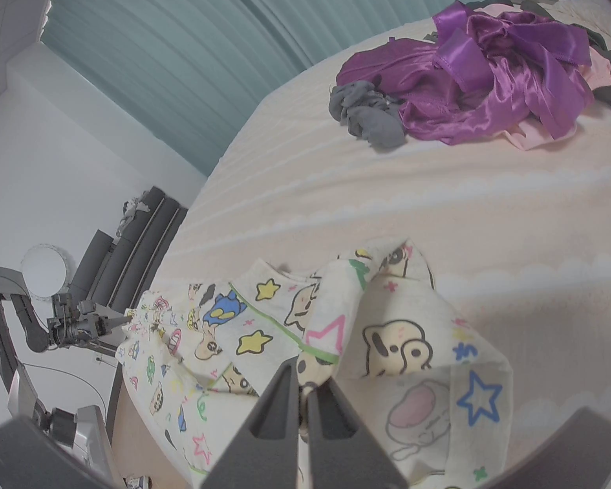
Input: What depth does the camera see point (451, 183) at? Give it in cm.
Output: 14.6 cm.
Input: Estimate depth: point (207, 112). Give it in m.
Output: 1.482 m.
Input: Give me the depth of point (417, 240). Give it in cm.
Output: 14.0 cm.
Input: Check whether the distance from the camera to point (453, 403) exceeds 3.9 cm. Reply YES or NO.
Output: YES.
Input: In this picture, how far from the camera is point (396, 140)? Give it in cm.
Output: 19.1 cm.
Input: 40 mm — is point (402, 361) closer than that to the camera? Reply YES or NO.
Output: NO.
